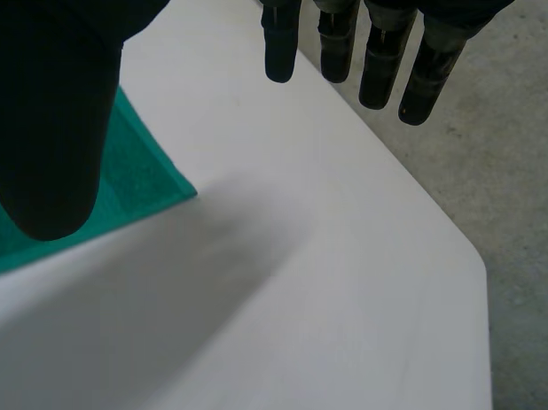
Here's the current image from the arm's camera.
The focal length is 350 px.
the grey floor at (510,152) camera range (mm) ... 603
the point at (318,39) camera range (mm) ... 687
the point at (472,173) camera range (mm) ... 644
